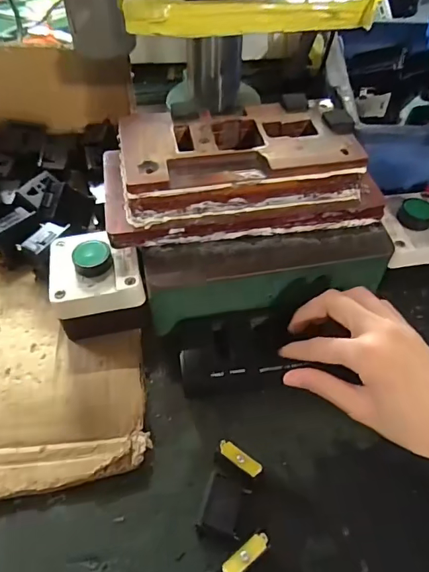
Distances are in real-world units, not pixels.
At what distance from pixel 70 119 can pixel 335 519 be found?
1.462 feet

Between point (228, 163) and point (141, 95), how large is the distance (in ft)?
1.10

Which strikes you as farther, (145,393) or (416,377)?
(145,393)

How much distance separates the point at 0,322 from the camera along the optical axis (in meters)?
0.38

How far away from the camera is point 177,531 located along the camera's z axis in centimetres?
29.1

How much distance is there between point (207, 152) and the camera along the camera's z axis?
13.36 inches

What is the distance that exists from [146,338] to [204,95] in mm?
257

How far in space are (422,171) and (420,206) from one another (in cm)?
8.6

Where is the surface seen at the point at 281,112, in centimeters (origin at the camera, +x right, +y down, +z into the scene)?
(5.5, -14.2, 37.5)

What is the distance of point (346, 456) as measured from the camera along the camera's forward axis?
316mm

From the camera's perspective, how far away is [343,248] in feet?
1.15

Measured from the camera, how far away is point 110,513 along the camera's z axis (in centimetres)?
29.4

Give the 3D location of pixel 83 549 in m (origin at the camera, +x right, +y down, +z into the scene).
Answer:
(-0.080, 0.161, 0.280)

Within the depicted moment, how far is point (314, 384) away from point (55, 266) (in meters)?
0.21

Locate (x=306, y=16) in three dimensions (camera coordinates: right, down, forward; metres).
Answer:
(0.053, -0.155, 0.265)

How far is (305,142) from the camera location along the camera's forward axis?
349 millimetres

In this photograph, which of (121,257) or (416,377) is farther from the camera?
(121,257)

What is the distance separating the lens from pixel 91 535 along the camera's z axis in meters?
0.28

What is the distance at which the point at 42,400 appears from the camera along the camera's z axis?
335 mm

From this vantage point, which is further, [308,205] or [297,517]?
[308,205]

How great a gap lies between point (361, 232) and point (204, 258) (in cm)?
12.7
